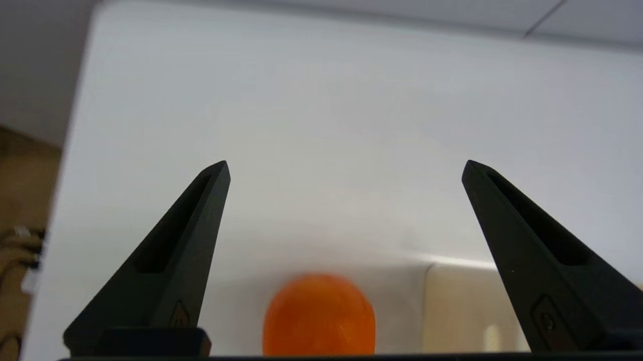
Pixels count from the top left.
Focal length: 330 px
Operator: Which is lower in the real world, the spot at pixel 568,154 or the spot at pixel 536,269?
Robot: the spot at pixel 568,154
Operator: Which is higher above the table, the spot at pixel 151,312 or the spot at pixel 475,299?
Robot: the spot at pixel 151,312
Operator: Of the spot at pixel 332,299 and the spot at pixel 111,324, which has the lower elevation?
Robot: the spot at pixel 332,299
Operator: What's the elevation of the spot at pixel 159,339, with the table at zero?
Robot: 20.3 centimeters
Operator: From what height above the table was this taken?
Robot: 26.8 centimeters
